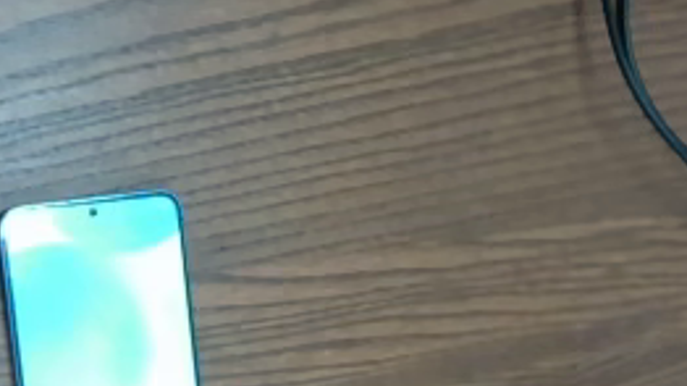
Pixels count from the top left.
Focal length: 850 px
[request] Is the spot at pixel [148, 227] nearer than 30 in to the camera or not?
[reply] yes
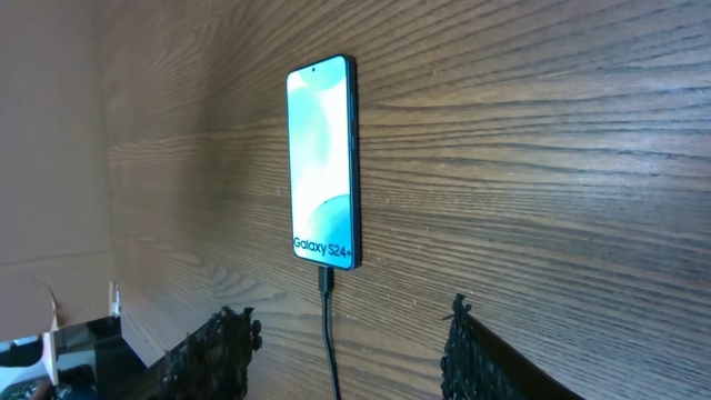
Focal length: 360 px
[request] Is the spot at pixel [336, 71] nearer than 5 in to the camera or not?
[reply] no
